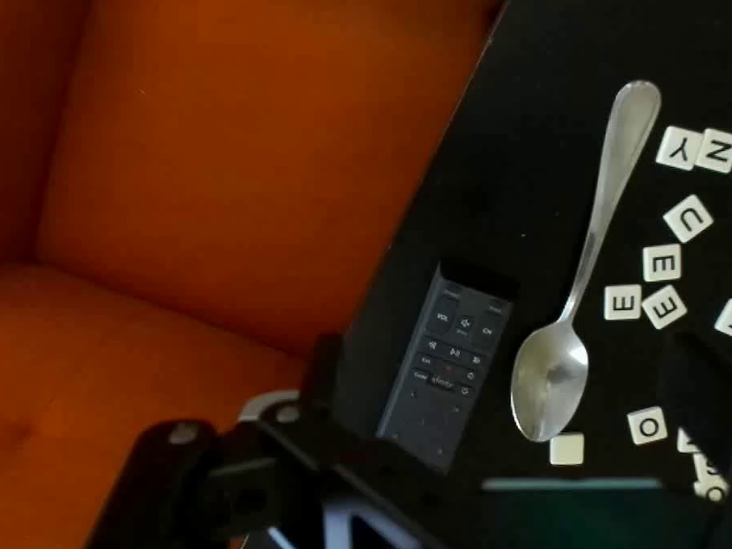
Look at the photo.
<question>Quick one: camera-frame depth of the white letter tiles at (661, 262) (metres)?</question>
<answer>0.313 metres.</answer>
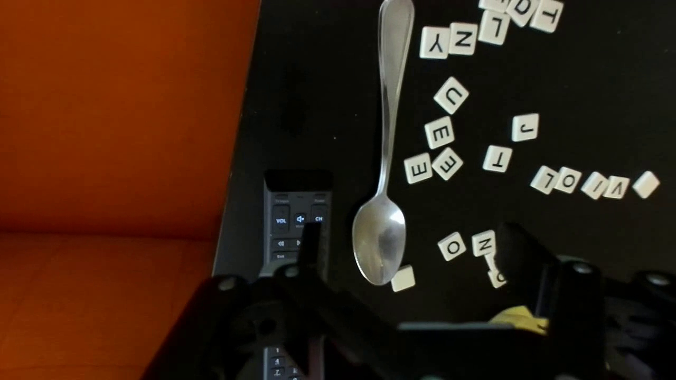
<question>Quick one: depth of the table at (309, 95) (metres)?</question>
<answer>0.250 metres.</answer>
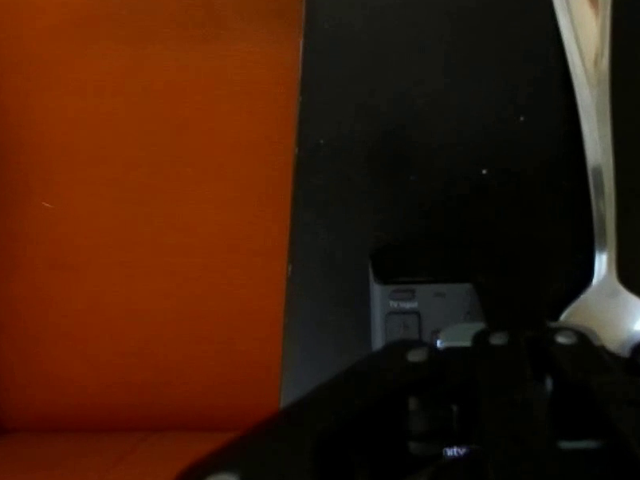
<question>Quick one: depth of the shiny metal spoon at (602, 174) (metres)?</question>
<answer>0.177 metres.</answer>
